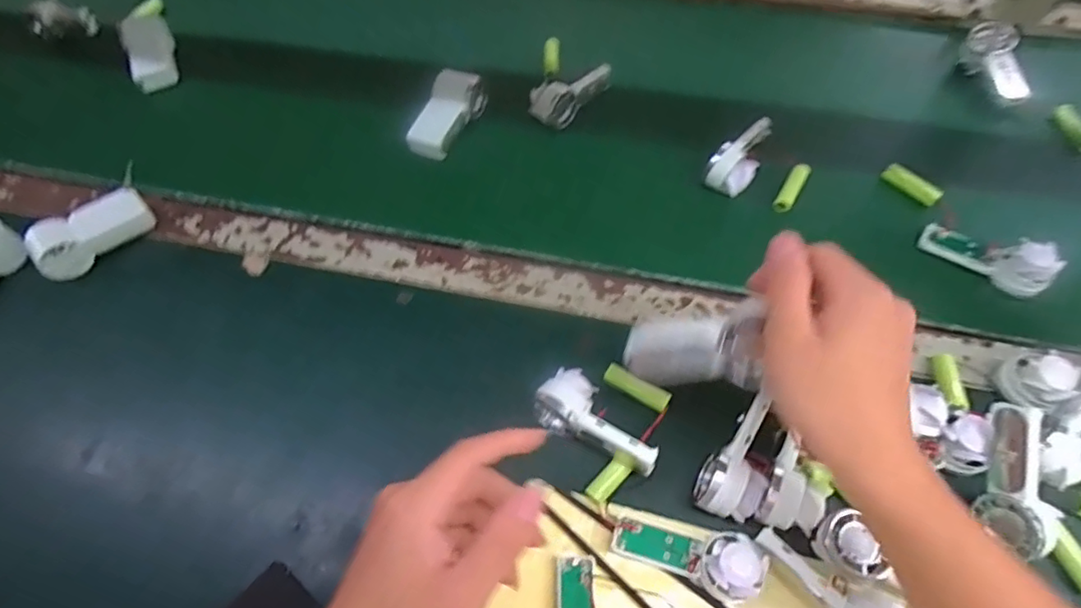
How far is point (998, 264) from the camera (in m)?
0.453
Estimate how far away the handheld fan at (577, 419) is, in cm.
40.3
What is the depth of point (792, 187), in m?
0.518
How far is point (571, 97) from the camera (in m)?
0.572
